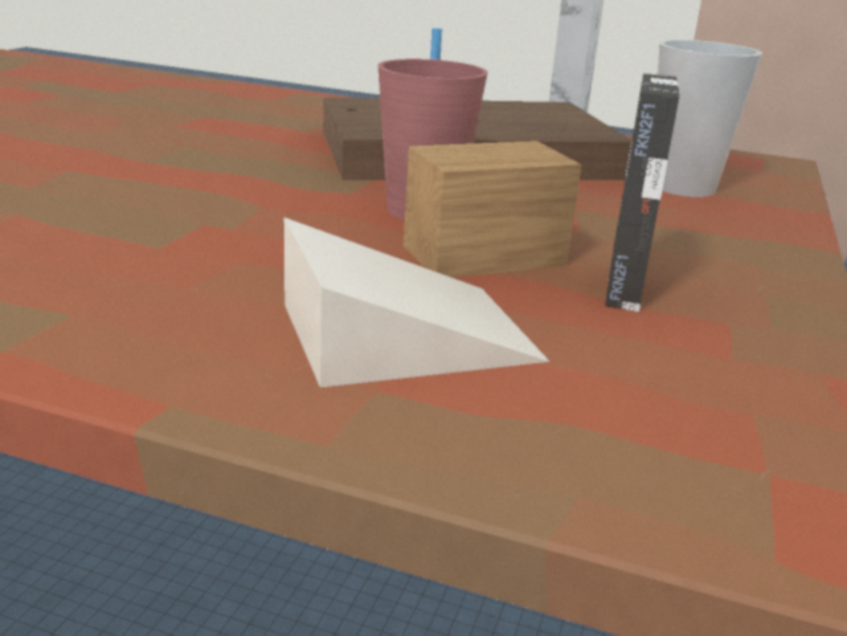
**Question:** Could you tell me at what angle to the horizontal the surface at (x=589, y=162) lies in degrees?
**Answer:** 90 deg

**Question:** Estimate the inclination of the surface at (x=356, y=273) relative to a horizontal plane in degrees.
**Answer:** 23 deg

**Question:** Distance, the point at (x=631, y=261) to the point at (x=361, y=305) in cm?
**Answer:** 15.5 centimeters

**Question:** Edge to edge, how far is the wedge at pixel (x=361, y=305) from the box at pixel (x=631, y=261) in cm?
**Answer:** 5.4 centimeters

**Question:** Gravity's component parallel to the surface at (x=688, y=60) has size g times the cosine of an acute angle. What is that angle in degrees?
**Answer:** 6 deg

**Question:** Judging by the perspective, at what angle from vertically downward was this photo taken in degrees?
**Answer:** 64 deg

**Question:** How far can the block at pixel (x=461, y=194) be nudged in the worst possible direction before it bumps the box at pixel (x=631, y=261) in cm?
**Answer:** 2.4 centimeters

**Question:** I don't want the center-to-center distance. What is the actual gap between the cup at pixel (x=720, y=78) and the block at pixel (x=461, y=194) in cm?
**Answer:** 15.3 centimeters

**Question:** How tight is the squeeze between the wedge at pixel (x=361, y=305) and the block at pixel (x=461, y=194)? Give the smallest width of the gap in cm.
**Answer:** 1.7 centimeters

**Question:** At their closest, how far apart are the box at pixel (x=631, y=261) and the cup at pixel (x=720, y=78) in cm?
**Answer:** 15.9 centimeters

